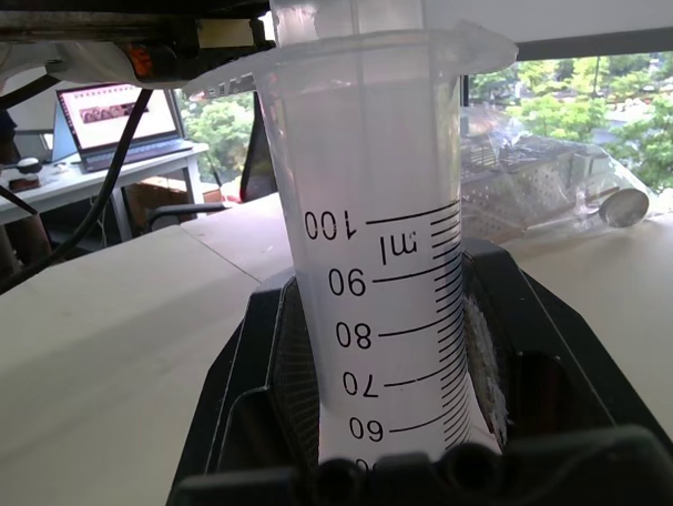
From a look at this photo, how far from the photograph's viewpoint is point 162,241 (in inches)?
23.16

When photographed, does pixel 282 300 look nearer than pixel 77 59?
Yes

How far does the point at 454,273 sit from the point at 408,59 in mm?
37

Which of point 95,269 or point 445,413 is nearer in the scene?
point 445,413

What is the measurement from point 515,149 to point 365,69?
37.7 cm

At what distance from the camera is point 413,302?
7.7cm

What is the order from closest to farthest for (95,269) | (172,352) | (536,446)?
1. (536,446)
2. (172,352)
3. (95,269)

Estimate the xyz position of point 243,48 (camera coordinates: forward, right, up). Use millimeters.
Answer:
(121, -26, 57)

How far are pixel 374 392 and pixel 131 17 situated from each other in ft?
0.318

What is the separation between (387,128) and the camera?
69 millimetres

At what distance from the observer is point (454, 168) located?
0.077 m

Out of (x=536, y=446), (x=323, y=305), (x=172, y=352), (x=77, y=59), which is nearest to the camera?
(x=536, y=446)

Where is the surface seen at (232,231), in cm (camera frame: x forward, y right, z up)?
(60.4, -14.3, 3.0)

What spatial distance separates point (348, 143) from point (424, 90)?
1.5 cm

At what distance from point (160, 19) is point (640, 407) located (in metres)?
0.122

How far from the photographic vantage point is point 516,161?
39.7 centimetres

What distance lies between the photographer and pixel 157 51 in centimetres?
11.1

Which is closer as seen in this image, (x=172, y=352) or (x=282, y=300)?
(x=282, y=300)

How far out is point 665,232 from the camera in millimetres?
496

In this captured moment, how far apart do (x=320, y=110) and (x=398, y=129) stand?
1.3 cm

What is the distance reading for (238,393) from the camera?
62 millimetres

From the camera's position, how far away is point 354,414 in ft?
0.281

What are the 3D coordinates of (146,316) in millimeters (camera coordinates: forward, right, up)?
(412, -179, -60)
